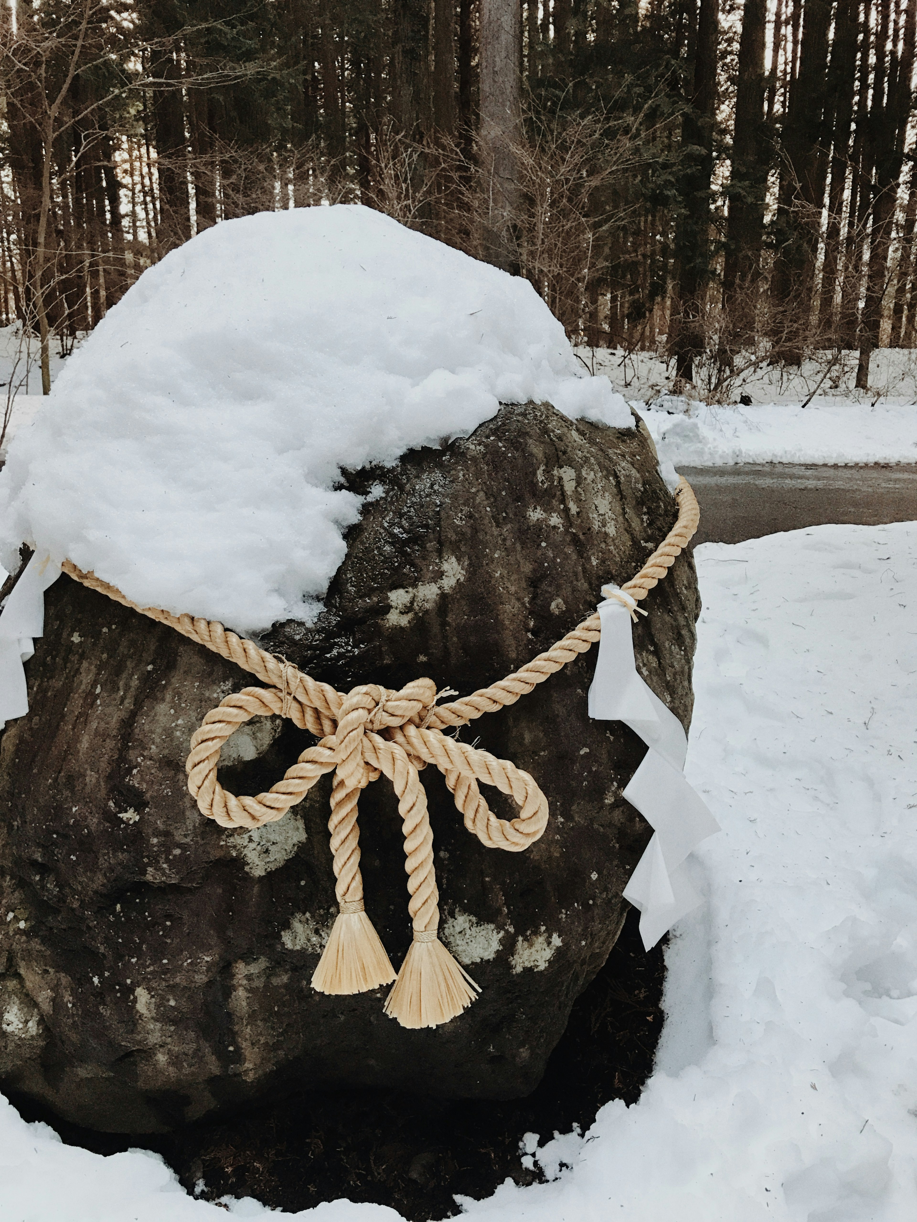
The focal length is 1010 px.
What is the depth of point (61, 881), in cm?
136.1
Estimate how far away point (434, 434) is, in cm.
140.7
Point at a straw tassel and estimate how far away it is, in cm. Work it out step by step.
Location: (429, 985)
Opposite edges: (417, 1027), (434, 929)
Size in the image = sqrt((434 - 417)^2 + (1027 - 929)^2) = 99 px
Actual size: about 12.7 cm
Distance = focal length * actual size / size in the image = 1010 * 12.7 / 99 = 129.6 cm
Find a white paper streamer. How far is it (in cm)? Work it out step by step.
Location: (651, 780)
Opposite edges: (614, 599), (678, 919)
Size in the image = sqrt((678 - 614)^2 + (919 - 599)^2) = 326 px
Actual size: about 47.1 cm
Distance = focal length * actual size / size in the image = 1010 * 47.1 / 326 = 145.9 cm
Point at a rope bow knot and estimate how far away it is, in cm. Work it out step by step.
Location: (356, 766)
Opposite edges: (285, 661), (473, 998)
Size in the image = sqrt((473 - 285)^2 + (998 - 661)^2) = 386 px
Actual size: about 48.7 cm
Distance = focal length * actual size / size in the image = 1010 * 48.7 / 386 = 127.4 cm
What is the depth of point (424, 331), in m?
1.414
